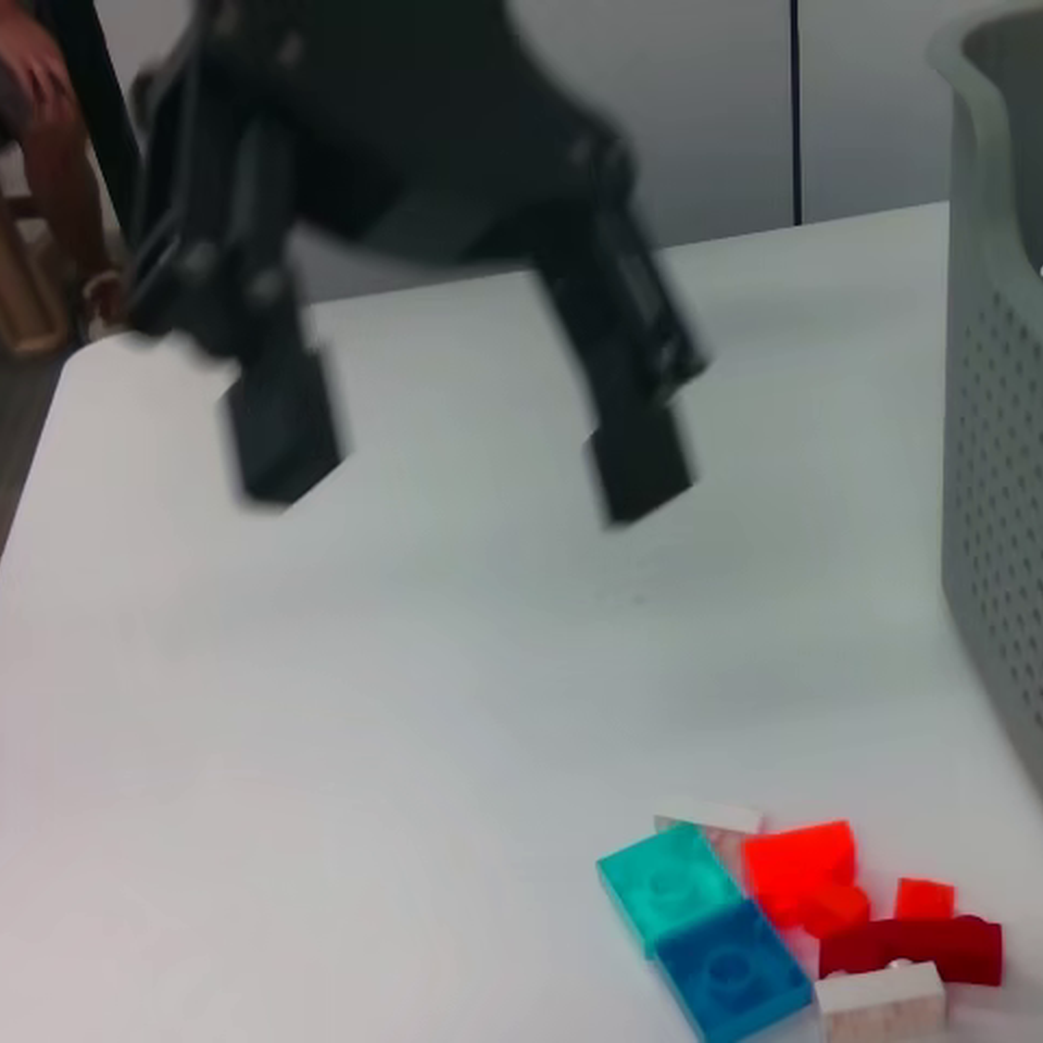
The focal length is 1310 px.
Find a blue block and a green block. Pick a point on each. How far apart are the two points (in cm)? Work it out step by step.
Blue block: at (733, 976), depth ≈ 35.0 cm
Green block: at (665, 881), depth ≈ 37.2 cm
Offset in the image plane ≈ 2.6 cm
Depth offset = 37.2 - 35.0 = 2.2 cm
Straight-line distance = √(offset in the image plane² + depth offset²) = √(2.6² + 2.2²) = 3.4 cm
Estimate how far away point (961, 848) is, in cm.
39.0
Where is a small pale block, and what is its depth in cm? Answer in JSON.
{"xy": [724, 824], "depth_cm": 39.4}
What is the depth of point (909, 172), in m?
0.856
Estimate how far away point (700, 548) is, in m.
0.515
